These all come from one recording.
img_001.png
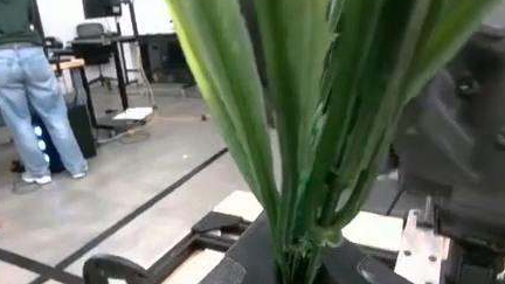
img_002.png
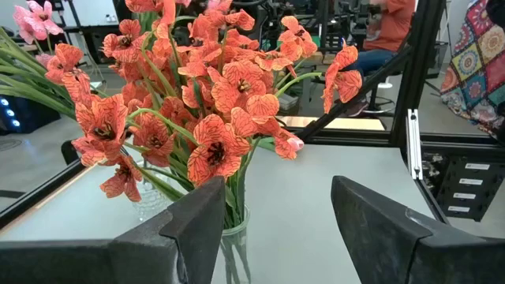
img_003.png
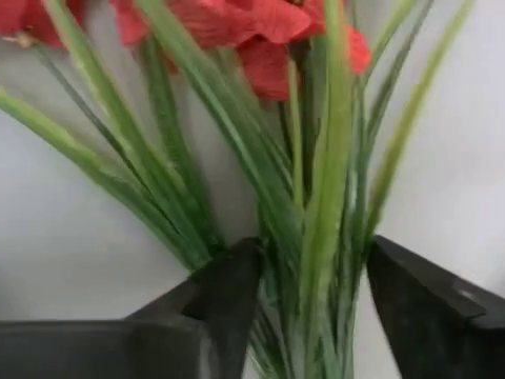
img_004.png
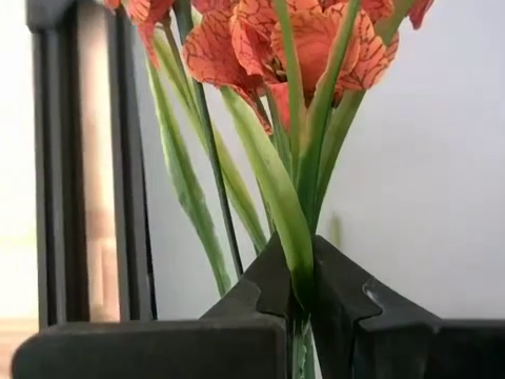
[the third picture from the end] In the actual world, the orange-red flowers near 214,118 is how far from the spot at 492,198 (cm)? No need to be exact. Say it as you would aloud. Seventy-eight centimetres.
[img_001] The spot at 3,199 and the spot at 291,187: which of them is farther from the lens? The spot at 3,199.
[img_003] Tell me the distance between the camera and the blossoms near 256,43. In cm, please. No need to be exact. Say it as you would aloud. Nine centimetres.
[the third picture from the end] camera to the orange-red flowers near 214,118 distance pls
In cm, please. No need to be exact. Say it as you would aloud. Twelve centimetres.
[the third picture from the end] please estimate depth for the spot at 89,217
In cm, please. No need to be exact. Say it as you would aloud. Forty-six centimetres.
